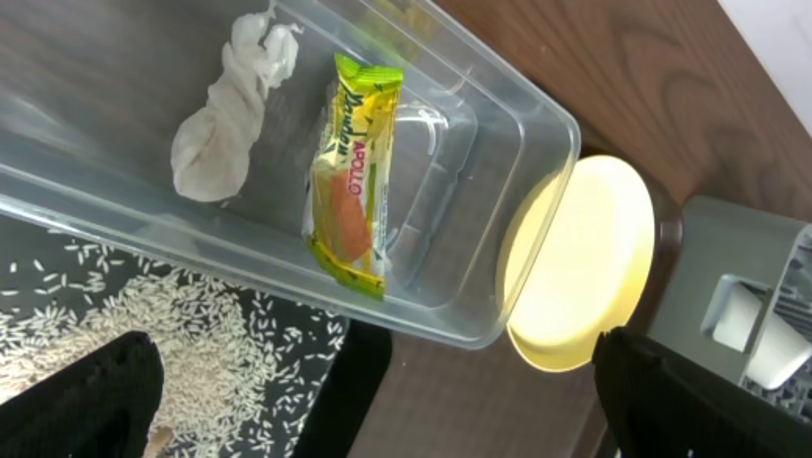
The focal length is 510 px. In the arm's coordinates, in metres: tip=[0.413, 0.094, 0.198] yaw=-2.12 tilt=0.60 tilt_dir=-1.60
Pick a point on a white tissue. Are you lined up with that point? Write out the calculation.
White tissue: pixel (219, 132)
Where the gripper would land if lowered straight down: (185, 192)
Error right in the image ~ 0.017 m
Error up in the image ~ 0.028 m
Image right, in the arm's axes = (cos(yaw), sin(yaw)) = (cos(-2.12), sin(-2.12)) = (-0.522, -0.853)
Image up, in the arm's axes = (-sin(yaw), cos(yaw)) = (0.853, -0.522)
Move = error right * image right + error up * image up = 0.017 * (-0.522, -0.853) + 0.028 * (0.853, -0.522) = (0.015, -0.029) m
Target = tip + move = (0.413, 0.094) + (0.015, -0.029) = (0.428, 0.065) m
Distance to move = sqrt(0.015**2 + (-0.029)**2) = 0.033 m
Lined up (within 0.02 m)? 0.033 >= 0.02, so no
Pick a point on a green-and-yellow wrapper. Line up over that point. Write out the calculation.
Green-and-yellow wrapper: pixel (350, 168)
Where the gripper would land if lowered straight down: (185, 192)
Error right in the image ~ 0.077 m
Error up in the image ~ 0.010 m
Image right, in the arm's axes = (cos(yaw), sin(yaw)) = (cos(-2.12), sin(-2.12)) = (-0.522, -0.853)
Image up, in the arm's axes = (-sin(yaw), cos(yaw)) = (0.853, -0.522)
Move = error right * image right + error up * image up = 0.077 * (-0.522, -0.853) + 0.010 * (0.853, -0.522) = (-0.032, -0.071) m
Target = tip + move = (0.413, 0.094) + (-0.032, -0.071) = (0.381, 0.023) m
Distance to move = sqrt((-0.032)**2 + (-0.071)**2) = 0.078 m
Lined up before the move (within 0.02 m)? 0.078 >= 0.02, so no
